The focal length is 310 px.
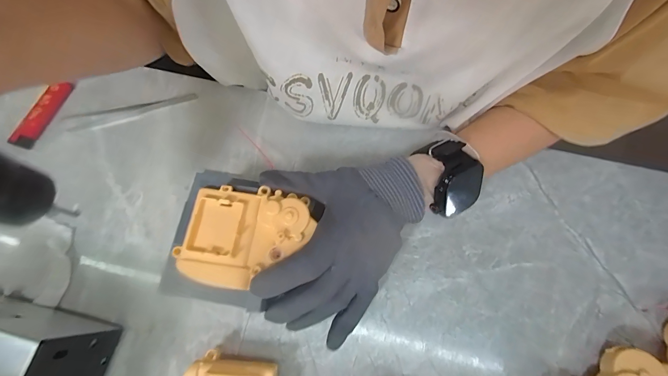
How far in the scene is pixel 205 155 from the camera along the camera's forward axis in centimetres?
31.1

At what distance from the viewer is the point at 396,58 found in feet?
0.77

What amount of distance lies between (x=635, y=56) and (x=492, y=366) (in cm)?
24.1

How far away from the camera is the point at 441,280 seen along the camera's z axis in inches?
10.72

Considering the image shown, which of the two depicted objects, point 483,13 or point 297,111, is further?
point 297,111

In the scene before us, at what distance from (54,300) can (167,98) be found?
0.21m

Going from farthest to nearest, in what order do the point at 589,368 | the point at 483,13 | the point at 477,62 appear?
1. the point at 589,368
2. the point at 477,62
3. the point at 483,13

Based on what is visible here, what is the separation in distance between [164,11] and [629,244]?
452 millimetres

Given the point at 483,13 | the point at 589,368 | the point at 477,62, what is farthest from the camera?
the point at 589,368

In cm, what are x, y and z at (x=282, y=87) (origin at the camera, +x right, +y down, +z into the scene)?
(-4.5, -8.7, 27.4)

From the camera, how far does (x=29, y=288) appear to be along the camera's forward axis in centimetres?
26.4

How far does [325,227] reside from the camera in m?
0.22

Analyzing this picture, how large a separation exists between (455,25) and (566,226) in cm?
21.4

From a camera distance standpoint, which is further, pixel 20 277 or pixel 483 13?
pixel 20 277

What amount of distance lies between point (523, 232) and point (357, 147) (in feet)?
0.56

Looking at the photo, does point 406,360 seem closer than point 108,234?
Yes

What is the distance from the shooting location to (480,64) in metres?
0.22

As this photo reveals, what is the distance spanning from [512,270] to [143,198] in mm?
342

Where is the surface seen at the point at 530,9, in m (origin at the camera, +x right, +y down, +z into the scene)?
(0.115, -0.104, 0.184)

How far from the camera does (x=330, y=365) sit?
250 millimetres

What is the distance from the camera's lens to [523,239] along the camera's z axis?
0.28 metres

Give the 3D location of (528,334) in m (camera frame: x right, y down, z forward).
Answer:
(0.161, 0.121, 0.260)

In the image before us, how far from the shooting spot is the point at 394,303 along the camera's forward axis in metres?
0.27
